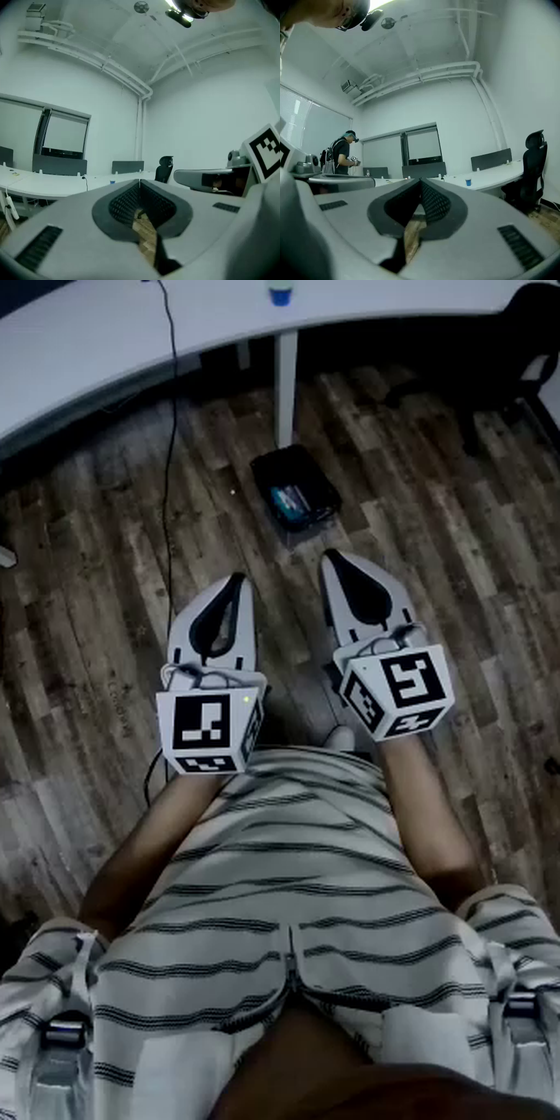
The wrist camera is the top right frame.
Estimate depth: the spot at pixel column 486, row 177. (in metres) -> 0.82 metres.
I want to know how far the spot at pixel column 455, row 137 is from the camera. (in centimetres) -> 145 centimetres.
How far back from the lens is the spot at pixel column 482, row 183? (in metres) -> 0.70 metres.
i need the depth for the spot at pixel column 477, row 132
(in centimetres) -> 136 centimetres.
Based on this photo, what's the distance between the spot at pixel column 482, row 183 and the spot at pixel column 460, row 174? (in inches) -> 24 inches.
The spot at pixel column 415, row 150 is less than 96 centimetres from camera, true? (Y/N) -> N.
